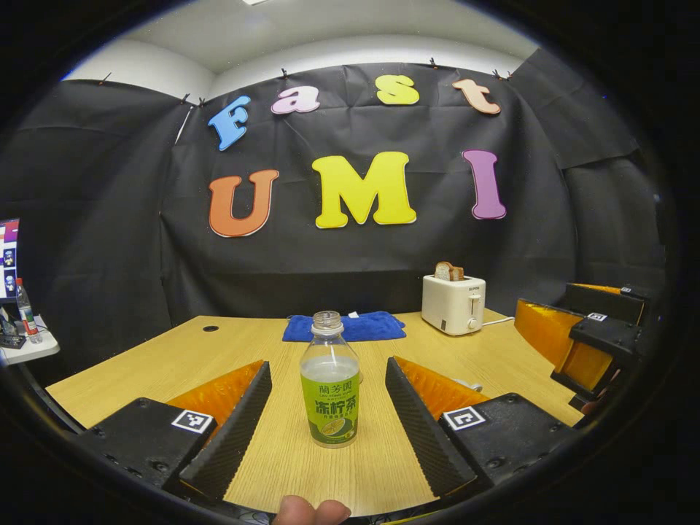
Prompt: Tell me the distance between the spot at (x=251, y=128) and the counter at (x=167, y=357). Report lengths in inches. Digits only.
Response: 39.4

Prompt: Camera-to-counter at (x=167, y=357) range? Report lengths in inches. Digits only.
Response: 14.1

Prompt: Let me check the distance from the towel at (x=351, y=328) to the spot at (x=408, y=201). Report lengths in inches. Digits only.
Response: 18.8

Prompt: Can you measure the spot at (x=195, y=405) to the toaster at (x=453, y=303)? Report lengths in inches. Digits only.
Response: 21.4

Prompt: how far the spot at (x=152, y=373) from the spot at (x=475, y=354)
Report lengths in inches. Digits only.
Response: 26.4

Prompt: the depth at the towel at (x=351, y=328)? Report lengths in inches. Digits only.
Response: 23.2

